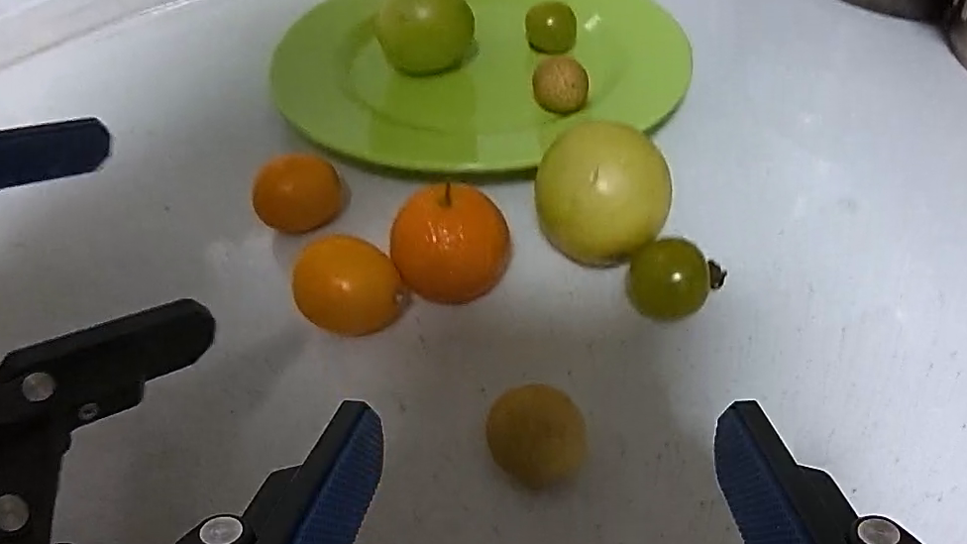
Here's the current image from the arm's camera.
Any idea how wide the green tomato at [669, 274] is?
28 mm
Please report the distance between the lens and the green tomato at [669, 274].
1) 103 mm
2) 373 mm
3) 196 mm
3)
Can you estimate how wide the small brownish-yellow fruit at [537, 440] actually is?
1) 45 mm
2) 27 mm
2)
